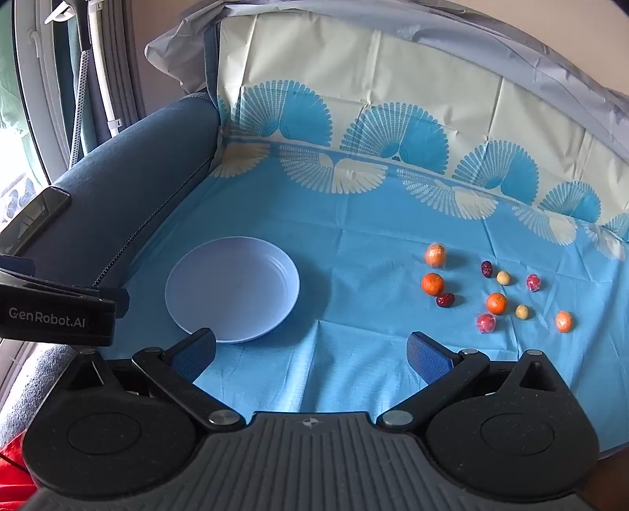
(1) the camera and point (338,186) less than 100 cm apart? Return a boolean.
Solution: true
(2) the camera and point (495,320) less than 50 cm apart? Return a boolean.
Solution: true
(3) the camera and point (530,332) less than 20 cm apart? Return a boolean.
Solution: false
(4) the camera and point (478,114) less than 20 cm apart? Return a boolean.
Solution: false
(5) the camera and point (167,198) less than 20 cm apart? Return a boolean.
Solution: false
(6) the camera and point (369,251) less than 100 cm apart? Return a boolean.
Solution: true
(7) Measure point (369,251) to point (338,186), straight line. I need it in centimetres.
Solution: ~20.9 cm
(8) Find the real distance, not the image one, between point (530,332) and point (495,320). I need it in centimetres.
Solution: ~9.6 cm
